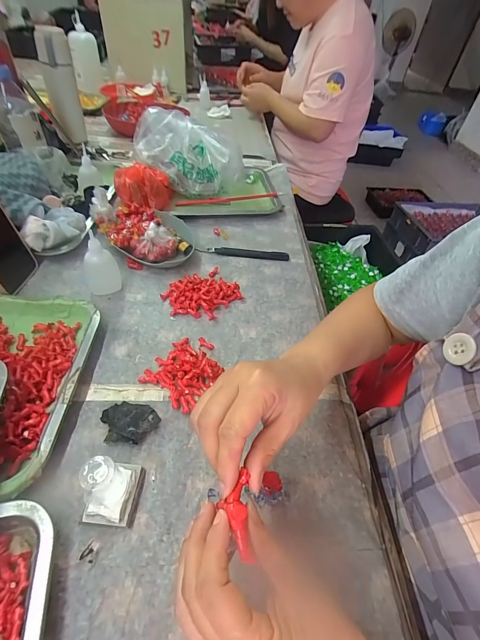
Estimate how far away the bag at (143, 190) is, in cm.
61.0
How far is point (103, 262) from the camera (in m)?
0.436
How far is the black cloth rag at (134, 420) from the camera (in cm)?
33.8
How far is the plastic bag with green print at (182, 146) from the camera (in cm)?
65.8
